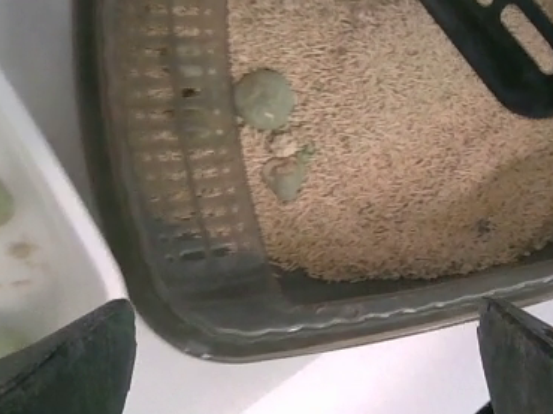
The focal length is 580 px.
Pushing the litter box @ (165, 157) rightward: does that bring it nearer the image centre? Yes
A card covers exactly one half of the image, left or right. Which half must it be if the part of the litter box @ (165, 157) is hidden? Left
